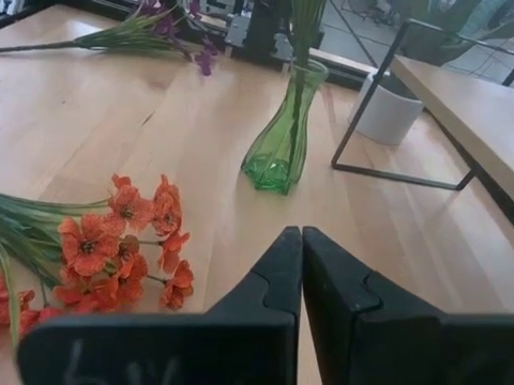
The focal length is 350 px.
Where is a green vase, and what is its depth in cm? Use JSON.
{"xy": [272, 166], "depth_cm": 35.5}
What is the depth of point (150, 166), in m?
0.339
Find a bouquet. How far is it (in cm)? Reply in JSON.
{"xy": [74, 244], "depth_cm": 19.8}
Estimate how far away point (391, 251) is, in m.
0.347
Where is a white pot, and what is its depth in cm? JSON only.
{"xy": [391, 113], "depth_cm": 49.7}
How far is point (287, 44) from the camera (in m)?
0.644
